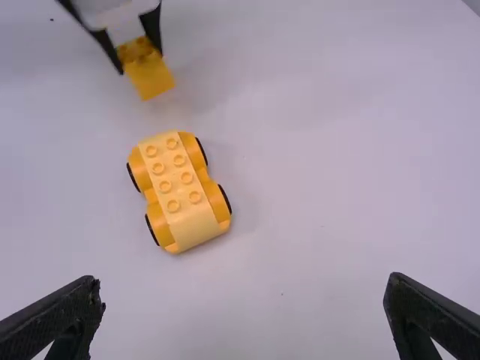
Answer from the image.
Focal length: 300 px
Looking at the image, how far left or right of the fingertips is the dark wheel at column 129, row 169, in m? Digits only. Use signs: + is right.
-0.086
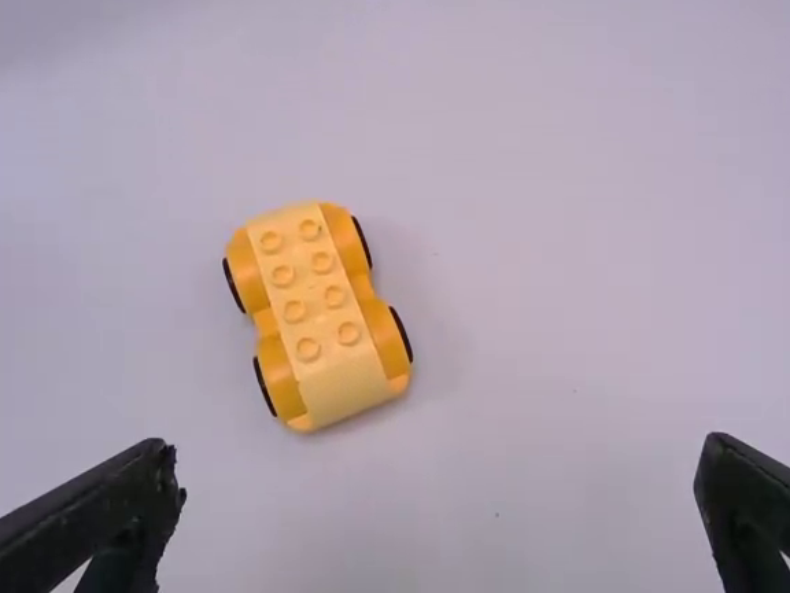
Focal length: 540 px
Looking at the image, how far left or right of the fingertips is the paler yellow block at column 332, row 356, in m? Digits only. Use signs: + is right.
-0.039
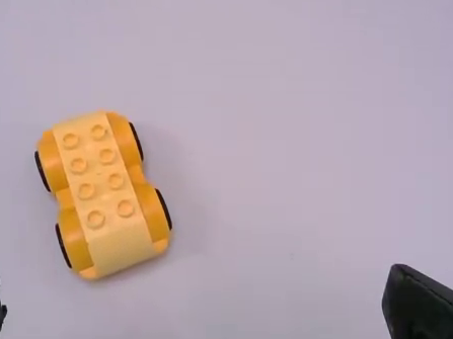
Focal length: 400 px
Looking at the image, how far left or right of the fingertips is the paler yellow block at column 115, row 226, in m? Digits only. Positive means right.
-0.039
